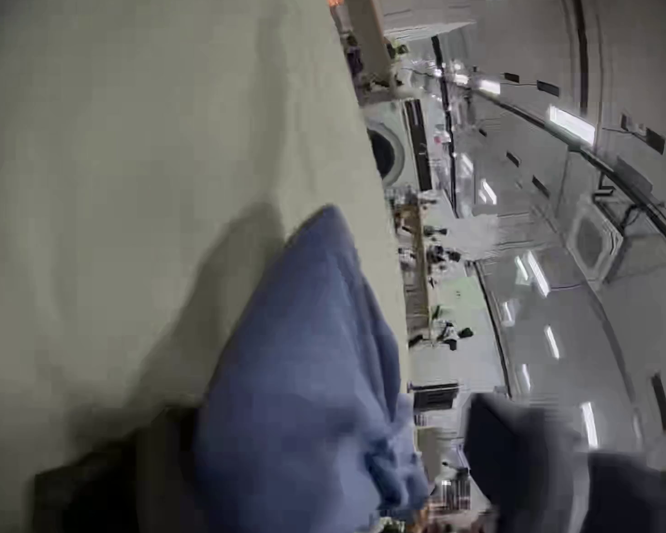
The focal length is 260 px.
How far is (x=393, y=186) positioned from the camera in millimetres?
1494

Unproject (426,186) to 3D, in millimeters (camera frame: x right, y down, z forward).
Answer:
(558, -492, 1458)

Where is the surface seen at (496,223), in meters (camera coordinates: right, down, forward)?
(4.609, -1.280, 6.319)

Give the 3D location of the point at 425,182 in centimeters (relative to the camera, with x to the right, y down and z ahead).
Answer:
(54.6, -51.1, 143.9)

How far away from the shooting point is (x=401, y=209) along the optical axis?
1630 mm

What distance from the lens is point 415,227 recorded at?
1628 mm

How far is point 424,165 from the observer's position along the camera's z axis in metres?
1.361

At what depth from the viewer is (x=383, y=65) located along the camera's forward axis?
107.1 centimetres

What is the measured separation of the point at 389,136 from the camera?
50.31 inches

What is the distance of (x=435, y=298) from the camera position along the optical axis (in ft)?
18.014

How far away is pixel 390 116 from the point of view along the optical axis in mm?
1194

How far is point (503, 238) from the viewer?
6324 millimetres
